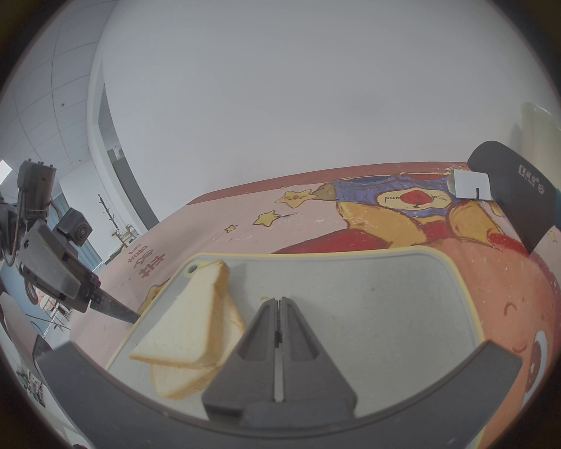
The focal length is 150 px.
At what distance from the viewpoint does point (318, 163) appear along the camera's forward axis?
1.131ft

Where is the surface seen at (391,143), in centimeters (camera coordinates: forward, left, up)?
(24.7, -23.0, 16.5)

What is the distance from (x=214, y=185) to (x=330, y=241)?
527mm

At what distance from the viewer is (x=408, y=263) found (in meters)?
0.084

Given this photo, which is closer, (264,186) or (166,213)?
(264,186)

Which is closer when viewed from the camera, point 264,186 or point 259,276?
point 259,276

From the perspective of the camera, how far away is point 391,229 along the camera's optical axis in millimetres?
120

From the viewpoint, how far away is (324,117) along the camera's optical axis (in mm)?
279

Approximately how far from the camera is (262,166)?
41.5 centimetres

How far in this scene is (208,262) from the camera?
0.158m

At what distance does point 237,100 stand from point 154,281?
0.443 meters

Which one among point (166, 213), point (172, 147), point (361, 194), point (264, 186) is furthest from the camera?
point (166, 213)

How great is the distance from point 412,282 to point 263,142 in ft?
1.351

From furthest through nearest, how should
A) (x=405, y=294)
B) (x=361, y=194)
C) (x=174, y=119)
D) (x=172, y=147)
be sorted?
(x=172, y=147), (x=174, y=119), (x=361, y=194), (x=405, y=294)

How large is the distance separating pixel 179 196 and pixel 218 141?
0.455m

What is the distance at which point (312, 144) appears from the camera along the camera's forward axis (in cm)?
32.5

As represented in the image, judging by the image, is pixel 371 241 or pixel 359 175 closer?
pixel 371 241

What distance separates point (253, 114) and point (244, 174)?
0.179 metres

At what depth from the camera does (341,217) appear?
16.2 cm

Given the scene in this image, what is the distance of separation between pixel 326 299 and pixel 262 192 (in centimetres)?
28.0

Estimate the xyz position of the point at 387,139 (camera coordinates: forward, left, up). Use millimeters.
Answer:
(246, -222, 173)

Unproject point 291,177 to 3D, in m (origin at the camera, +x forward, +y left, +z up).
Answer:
(0.366, -0.029, 0.115)

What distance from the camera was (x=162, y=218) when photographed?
102.8 centimetres
